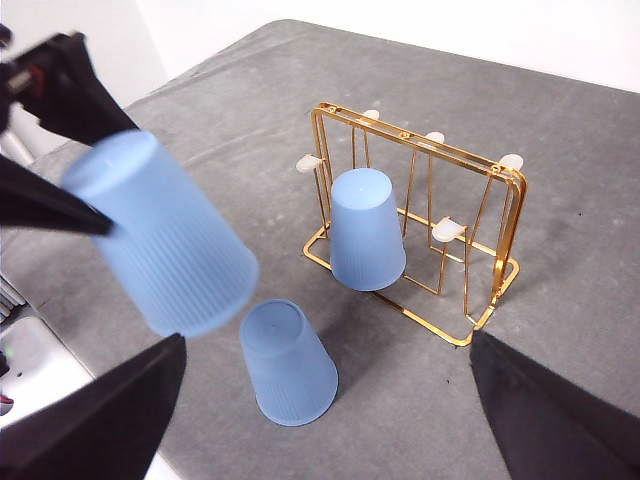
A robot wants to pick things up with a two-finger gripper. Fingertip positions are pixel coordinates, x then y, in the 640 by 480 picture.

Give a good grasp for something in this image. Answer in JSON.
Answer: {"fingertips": [[237, 375], [325, 331]]}

